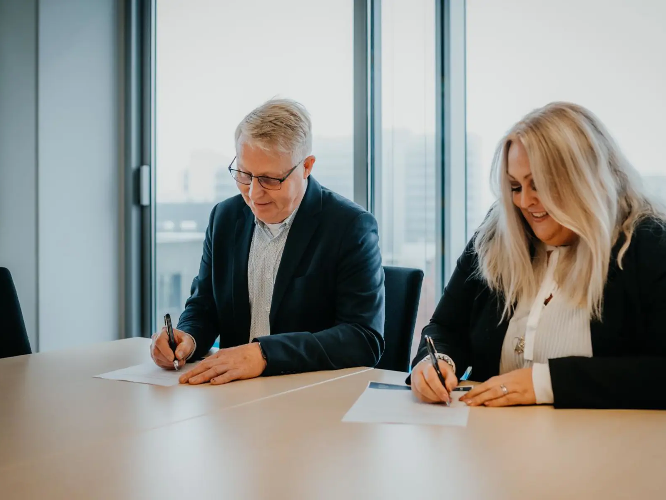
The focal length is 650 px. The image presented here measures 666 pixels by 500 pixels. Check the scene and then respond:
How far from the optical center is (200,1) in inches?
137

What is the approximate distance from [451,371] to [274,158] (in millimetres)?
807

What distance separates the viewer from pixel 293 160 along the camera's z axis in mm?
1922

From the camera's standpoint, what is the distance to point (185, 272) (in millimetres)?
3608

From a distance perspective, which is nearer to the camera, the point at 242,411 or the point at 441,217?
the point at 242,411

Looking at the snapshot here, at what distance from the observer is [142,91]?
3639 millimetres

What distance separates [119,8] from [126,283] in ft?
4.91

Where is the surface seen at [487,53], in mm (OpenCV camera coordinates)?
(616, -782, 2604)

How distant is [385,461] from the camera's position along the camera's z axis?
39.8 inches

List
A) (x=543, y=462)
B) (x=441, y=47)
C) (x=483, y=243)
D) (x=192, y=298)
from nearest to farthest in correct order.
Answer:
(x=543, y=462)
(x=483, y=243)
(x=192, y=298)
(x=441, y=47)

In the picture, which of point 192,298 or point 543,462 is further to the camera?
point 192,298

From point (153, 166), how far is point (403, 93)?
156cm

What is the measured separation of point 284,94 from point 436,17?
0.82 m

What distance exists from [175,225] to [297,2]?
1350 mm

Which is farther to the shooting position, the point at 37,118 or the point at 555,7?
the point at 37,118

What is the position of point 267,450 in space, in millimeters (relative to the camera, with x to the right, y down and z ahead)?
(-106, 325, 1067)

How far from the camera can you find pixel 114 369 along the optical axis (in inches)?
67.4

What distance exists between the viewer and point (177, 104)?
3589 millimetres

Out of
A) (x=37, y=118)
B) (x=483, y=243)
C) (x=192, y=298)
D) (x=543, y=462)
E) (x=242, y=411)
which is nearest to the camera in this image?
(x=543, y=462)

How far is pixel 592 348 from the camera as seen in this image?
1.46 m

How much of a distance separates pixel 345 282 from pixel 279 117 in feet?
1.67

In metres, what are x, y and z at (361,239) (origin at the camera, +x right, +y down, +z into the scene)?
(0.08, -0.03, 1.93)

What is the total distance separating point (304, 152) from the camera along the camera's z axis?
1.97 meters
